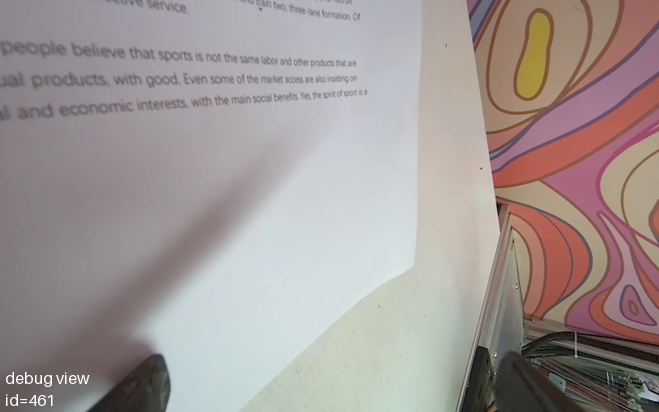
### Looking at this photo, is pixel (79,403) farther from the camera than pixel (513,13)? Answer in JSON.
{"estimate": false}

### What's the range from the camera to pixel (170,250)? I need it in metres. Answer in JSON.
{"estimate_m": 0.099}

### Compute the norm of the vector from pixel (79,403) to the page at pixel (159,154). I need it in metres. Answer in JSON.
{"estimate_m": 0.062}

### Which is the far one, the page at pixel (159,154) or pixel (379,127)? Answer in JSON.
{"estimate": "pixel (379,127)"}

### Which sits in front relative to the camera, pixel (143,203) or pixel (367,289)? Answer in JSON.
{"estimate": "pixel (143,203)"}

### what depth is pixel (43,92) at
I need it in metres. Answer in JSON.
{"estimate_m": 0.073}

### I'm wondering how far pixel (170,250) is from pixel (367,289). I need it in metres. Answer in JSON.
{"estimate_m": 0.117}

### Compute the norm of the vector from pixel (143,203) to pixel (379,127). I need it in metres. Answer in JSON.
{"estimate_m": 0.130}

